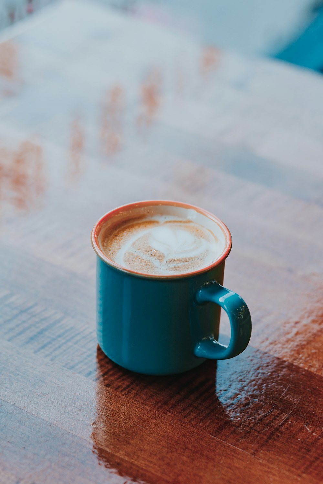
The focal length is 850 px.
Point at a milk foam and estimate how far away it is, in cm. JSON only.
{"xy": [161, 244], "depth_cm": 54.6}
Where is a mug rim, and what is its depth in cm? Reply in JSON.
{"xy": [152, 204], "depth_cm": 57.8}
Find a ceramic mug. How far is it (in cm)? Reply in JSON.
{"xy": [165, 307], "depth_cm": 51.1}
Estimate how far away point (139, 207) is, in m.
0.576
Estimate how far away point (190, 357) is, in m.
0.537
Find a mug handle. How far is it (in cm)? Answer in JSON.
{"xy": [234, 320], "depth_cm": 49.8}
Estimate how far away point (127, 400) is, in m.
0.525
